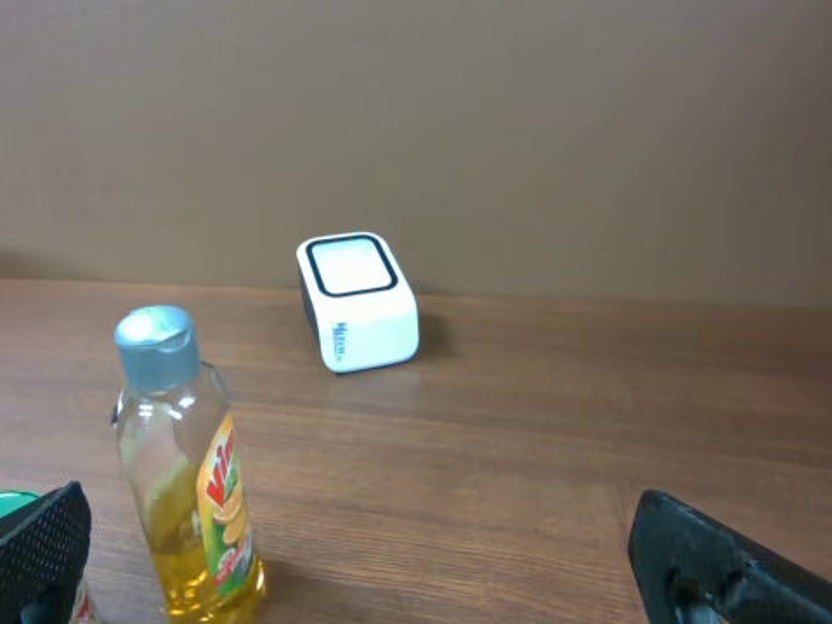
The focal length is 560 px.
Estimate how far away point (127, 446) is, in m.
0.230
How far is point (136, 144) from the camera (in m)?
0.628
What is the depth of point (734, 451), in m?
0.379
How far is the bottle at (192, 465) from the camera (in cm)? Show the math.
Real span: about 4.5 cm
Endpoints: (128, 478), (237, 456)
Span in pixels = sqrt((237 - 128)^2 + (478 - 456)^2) = 111 px
Depth = focal length * real span / span in pixels = 560 * 4.5 / 111 = 22.7 cm
